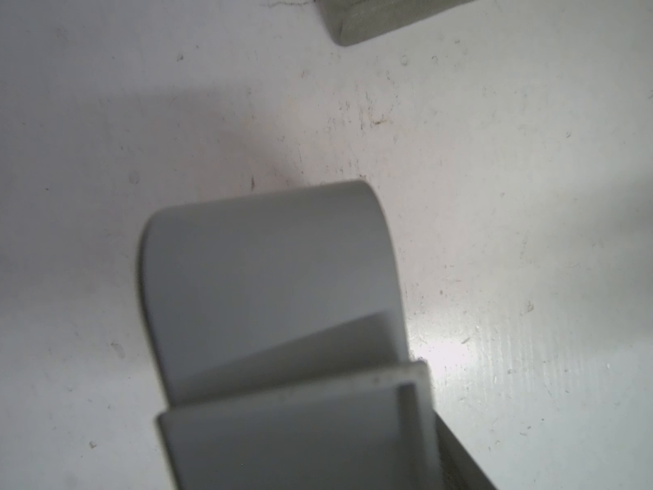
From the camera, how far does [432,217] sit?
0.151 metres

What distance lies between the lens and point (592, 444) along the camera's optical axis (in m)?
0.178

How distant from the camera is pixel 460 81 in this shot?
0.147 meters

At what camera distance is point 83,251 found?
12.9cm

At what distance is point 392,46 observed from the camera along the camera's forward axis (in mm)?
140

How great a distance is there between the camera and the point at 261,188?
0.451 feet

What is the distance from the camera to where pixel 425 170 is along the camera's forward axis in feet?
0.486

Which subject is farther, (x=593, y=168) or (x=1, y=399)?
(x=593, y=168)

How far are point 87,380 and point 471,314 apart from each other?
208 mm

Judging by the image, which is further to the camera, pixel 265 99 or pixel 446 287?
pixel 446 287

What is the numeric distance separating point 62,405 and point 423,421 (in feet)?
0.576

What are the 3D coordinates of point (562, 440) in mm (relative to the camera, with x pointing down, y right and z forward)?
(116, 150, 175)

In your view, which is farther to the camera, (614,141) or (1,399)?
(614,141)

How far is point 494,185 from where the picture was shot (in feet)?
0.506

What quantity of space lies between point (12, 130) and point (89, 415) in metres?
0.133

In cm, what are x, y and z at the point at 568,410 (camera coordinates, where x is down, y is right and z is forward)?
(9.7, 15.2, 17.3)

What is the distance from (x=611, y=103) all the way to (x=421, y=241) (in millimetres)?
131

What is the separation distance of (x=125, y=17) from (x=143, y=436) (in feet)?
0.630

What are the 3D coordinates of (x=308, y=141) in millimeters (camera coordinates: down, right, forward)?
(-49, -9, 139)

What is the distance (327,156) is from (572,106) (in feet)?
0.456

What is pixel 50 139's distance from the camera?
0.405 ft
